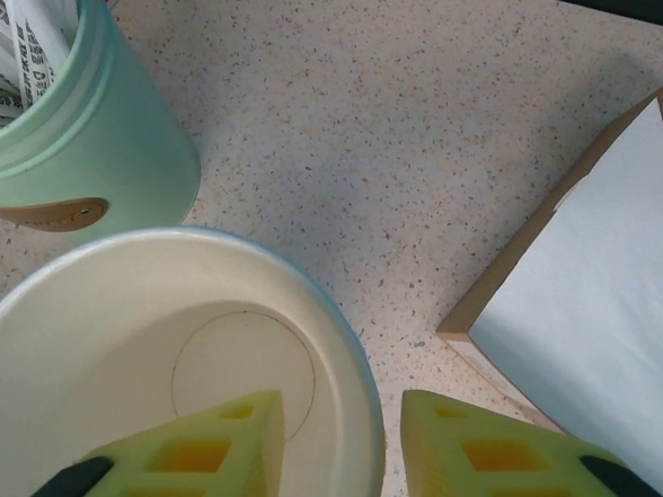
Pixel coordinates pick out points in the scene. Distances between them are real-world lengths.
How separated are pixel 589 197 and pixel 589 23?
159 millimetres

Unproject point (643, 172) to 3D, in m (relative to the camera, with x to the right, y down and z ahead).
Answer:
(0.206, -0.050, 0.287)

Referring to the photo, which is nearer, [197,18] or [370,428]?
[370,428]

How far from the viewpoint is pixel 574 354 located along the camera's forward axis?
26.9 cm

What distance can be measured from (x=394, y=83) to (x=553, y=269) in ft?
0.554

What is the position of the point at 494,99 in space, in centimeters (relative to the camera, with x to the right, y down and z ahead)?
(12.0, -10.9, 32.1)

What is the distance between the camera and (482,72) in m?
0.325

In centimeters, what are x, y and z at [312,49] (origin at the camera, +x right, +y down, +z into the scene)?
(-1.4, -14.6, 32.2)

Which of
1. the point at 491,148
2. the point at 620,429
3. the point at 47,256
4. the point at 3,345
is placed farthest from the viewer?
the point at 491,148

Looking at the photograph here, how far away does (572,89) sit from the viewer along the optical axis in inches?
12.84

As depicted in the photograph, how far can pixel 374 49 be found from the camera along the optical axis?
0.324m

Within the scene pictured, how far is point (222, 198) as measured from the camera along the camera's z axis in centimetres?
29.8

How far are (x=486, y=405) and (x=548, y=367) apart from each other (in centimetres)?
4.6

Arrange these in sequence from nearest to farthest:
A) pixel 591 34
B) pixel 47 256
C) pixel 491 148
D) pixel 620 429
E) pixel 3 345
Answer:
pixel 3 345, pixel 620 429, pixel 47 256, pixel 491 148, pixel 591 34

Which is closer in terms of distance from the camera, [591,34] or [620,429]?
[620,429]

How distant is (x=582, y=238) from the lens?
0.911 ft

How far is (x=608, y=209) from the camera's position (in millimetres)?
281

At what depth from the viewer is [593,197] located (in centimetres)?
27.9

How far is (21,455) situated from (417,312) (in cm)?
22.8

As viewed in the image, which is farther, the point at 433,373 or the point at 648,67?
the point at 648,67

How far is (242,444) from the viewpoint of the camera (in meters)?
0.067

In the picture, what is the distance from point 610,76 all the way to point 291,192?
25.9cm

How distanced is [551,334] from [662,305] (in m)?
0.077
